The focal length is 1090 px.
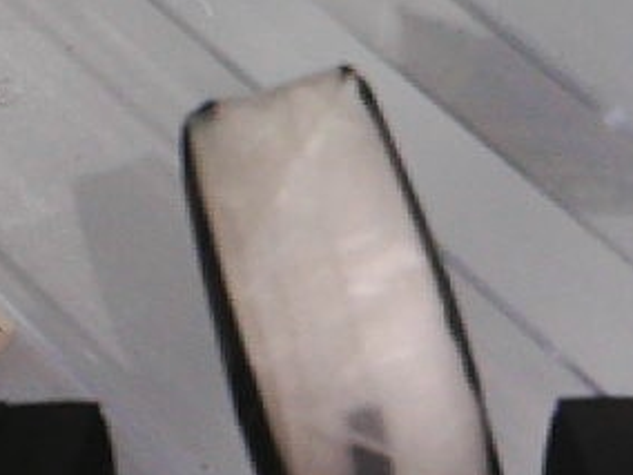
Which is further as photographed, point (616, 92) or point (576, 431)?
point (616, 92)

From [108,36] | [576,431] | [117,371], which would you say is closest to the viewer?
[576,431]

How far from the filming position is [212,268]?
0.12 metres

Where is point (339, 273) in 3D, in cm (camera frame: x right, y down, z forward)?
(0.3, 0.4, 11.9)

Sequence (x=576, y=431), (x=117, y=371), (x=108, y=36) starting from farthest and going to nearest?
(x=108, y=36) > (x=117, y=371) > (x=576, y=431)

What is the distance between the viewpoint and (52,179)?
27.5cm

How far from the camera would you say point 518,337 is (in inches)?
10.64

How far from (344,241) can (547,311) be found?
0.532ft

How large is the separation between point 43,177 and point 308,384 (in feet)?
0.57

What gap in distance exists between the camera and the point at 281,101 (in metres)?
0.13

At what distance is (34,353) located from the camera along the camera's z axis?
26.5 cm

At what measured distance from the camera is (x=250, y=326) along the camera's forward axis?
0.388 feet

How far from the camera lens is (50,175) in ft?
0.90

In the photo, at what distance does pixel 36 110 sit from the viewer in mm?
279

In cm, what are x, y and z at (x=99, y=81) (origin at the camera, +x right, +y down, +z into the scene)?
(-5.6, -4.0, 28.3)

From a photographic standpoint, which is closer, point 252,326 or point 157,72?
point 252,326

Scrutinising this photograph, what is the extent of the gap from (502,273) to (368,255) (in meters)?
0.16

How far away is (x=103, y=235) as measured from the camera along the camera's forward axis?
272mm

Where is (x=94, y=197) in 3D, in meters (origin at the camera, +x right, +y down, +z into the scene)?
(-0.056, -0.010, 0.274)

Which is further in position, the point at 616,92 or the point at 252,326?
the point at 616,92

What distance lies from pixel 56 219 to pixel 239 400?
165mm

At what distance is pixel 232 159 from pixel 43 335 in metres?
0.16

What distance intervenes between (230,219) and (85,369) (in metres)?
0.15
